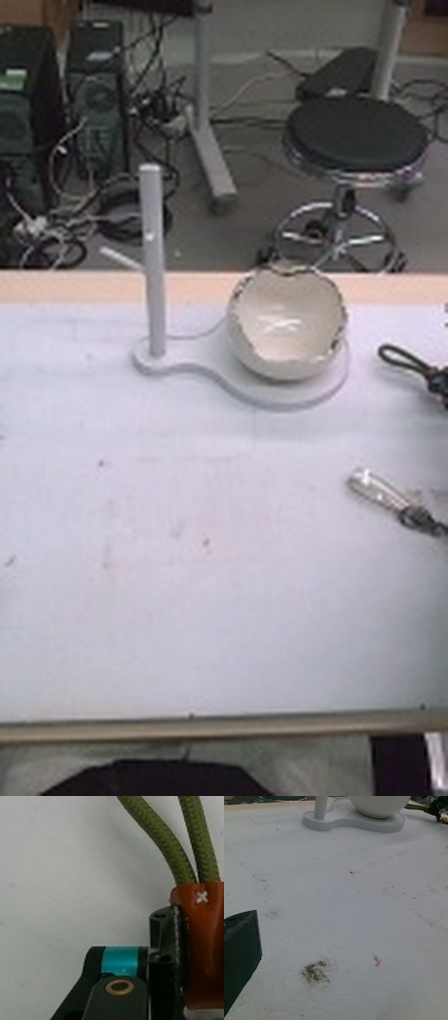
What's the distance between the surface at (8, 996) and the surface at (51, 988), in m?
Approximately 0.016 metres
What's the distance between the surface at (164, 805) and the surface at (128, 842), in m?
Approximately 0.022 metres
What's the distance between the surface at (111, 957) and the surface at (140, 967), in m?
Approximately 0.008 metres
